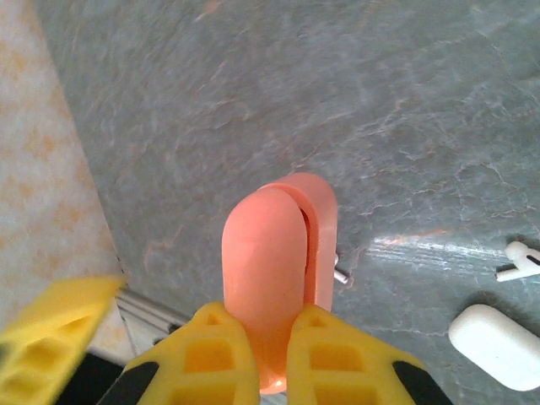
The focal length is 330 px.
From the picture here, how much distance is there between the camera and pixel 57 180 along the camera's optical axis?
0.623m

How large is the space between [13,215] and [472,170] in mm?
689

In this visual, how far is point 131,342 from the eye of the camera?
752mm

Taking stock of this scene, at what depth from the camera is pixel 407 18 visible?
205mm

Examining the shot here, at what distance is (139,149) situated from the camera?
452 mm

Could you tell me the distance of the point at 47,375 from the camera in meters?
0.108

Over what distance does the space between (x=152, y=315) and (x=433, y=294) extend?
1.729 feet

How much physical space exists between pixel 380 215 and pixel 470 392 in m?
0.162

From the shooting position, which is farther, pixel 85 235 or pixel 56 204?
pixel 85 235

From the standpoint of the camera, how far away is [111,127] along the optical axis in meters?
0.480

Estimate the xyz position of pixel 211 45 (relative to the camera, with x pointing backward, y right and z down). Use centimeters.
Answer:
(-31.1, -5.9, -14.6)

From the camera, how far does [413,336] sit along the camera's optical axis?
281 mm

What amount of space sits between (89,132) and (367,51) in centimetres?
47.0

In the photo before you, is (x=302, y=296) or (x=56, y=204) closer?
(x=302, y=296)

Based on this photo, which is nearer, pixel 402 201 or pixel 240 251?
pixel 240 251

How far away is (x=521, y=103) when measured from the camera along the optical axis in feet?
0.608

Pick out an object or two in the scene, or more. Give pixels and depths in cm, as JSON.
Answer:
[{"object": "coral-pink charging case", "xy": [272, 253], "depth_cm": 7.6}, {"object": "white earbud", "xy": [519, 260], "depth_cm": 20.2}, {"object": "white charging case", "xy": [498, 346], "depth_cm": 22.0}]

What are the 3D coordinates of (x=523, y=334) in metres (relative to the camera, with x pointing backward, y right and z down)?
(-0.214, 0.163, 0.088)
